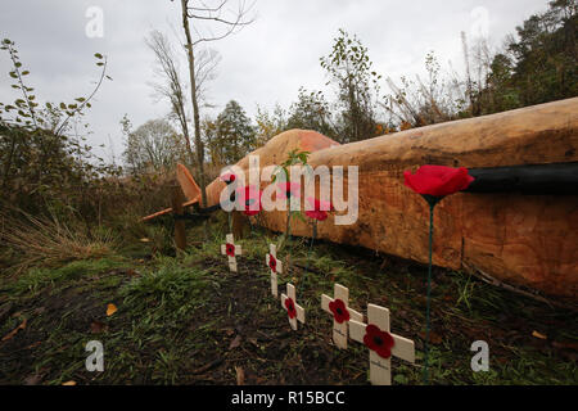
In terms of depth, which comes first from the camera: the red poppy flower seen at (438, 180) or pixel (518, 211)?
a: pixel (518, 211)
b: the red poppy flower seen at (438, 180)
b

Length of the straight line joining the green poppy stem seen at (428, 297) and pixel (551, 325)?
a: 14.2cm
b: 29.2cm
b

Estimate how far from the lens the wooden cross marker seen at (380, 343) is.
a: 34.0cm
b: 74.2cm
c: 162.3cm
a

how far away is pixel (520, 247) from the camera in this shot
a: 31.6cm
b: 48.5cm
b

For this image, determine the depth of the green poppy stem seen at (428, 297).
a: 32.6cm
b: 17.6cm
a

